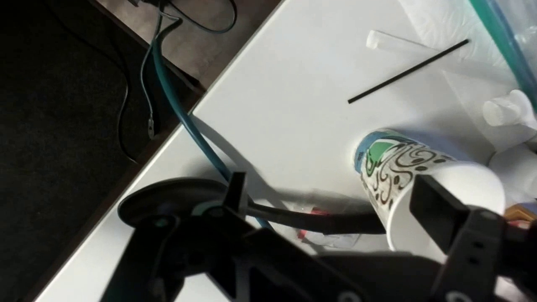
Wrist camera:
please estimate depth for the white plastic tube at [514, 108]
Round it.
29 centimeters
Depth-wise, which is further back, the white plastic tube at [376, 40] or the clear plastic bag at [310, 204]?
the clear plastic bag
